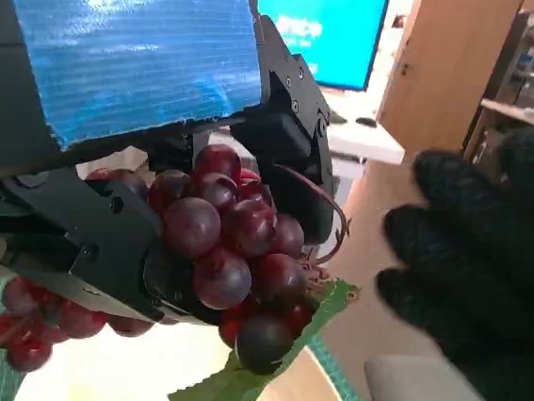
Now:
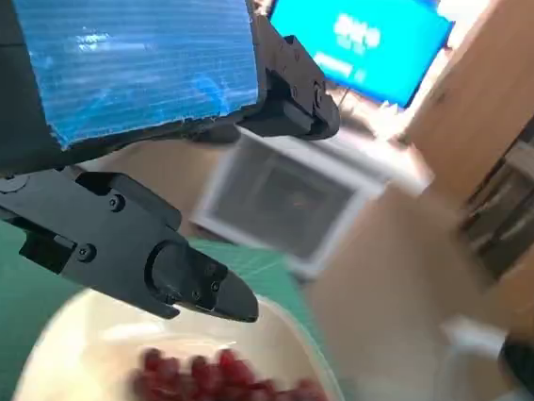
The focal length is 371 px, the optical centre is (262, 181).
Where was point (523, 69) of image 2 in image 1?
[473, 21]
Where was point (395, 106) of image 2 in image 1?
[353, 89]
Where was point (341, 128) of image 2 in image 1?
hidden
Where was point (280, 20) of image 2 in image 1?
hidden
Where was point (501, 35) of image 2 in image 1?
out of view
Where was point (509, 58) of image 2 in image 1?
[458, 14]
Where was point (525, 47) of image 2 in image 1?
[469, 0]
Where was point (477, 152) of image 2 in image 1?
[453, 110]
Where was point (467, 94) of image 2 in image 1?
[429, 58]
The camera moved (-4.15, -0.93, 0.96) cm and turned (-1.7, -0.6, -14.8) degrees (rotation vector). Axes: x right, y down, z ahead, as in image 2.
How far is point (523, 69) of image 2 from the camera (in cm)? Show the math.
Match in image 1: (473, 21)
Lens distortion: small
Without the rotation = (473, 21) rotated by (1.7, 0.6, 14.8) degrees = (517, 68)
Parallax in x = 517 - 523 = -6 px, too small to triangulate
Depth ~ 296.6 cm
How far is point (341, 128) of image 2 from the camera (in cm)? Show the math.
Match in image 1: hidden, so can't triangulate
Depth ~ 121.8 cm
